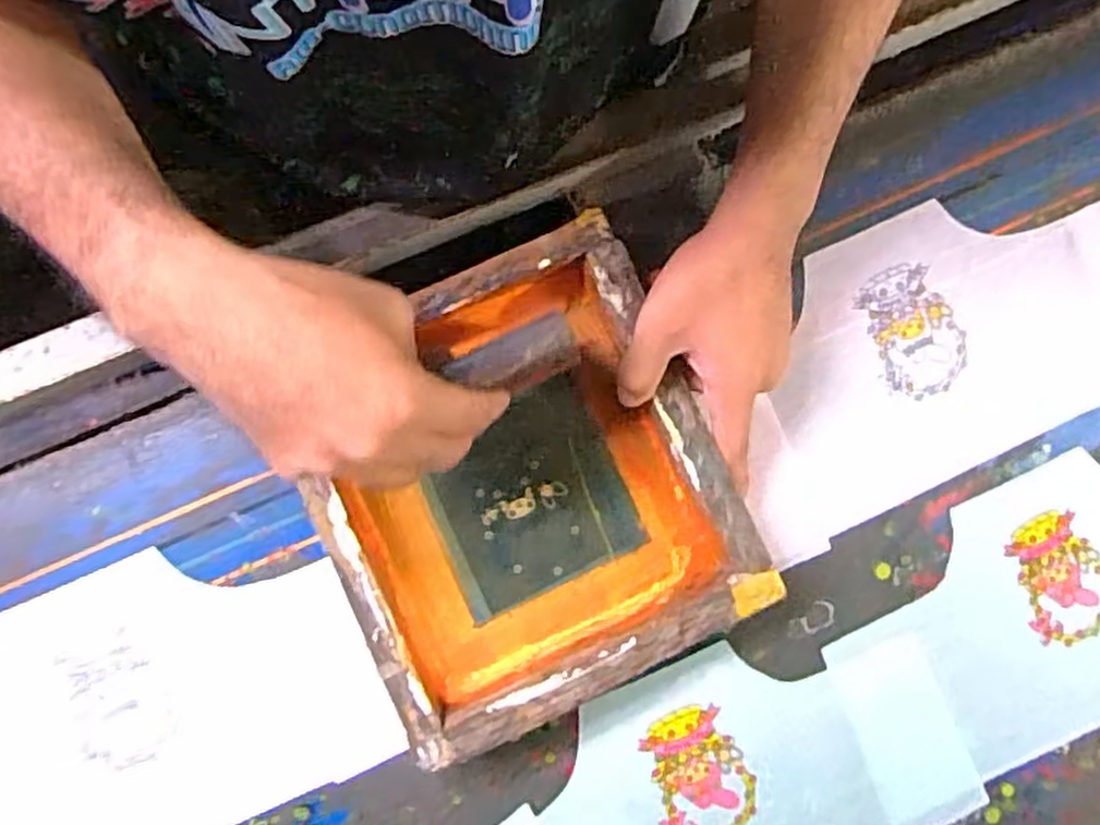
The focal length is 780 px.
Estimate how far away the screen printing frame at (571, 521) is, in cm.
45.2
